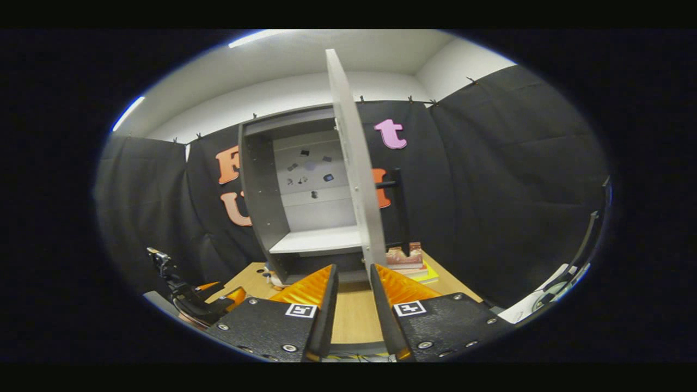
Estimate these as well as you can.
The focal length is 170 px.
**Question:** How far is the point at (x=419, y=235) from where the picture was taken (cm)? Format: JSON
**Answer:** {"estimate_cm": 112.2}

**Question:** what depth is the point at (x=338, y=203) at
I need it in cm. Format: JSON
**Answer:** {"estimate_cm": 91.6}

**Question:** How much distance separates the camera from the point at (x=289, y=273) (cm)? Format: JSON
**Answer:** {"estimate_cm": 74.0}

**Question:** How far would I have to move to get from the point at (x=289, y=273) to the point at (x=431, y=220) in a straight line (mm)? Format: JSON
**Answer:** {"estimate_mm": 1017}

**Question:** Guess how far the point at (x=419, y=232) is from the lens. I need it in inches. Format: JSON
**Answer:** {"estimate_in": 44.0}

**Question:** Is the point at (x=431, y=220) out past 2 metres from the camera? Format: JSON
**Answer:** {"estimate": false}

